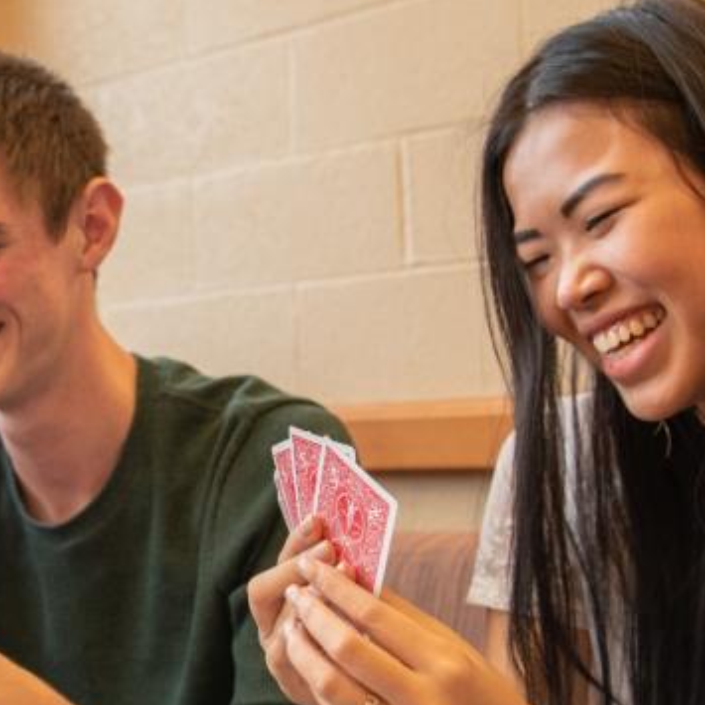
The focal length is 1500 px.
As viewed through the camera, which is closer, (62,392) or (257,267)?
(62,392)

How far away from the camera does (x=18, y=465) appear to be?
63.4 inches

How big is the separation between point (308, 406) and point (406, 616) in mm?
510

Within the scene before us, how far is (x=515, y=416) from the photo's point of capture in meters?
1.39

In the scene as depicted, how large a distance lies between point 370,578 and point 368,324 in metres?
1.44

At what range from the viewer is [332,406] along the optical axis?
8.36 feet

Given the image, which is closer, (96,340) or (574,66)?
(574,66)

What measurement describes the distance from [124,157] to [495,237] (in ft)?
5.33

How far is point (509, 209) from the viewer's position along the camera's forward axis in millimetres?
1367

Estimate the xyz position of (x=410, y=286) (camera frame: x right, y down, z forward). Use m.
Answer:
(0.09, -0.11, 2.48)

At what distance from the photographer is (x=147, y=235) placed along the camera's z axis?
284 centimetres

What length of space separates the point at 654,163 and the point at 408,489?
122 cm

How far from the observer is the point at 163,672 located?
4.90ft

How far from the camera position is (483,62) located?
7.88 feet

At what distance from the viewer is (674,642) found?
1355mm

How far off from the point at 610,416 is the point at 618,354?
0.16m

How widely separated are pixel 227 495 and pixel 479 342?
3.13 feet

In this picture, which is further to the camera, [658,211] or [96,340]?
[96,340]

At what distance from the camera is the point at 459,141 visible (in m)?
2.41

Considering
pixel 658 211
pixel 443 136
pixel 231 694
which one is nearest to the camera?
pixel 658 211

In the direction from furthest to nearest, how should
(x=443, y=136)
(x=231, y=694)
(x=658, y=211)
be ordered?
(x=443, y=136), (x=231, y=694), (x=658, y=211)

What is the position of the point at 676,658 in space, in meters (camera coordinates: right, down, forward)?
(0.29, 0.27, 1.35)

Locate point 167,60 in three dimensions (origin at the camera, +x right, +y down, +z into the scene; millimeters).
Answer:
(-343, -540, 2804)
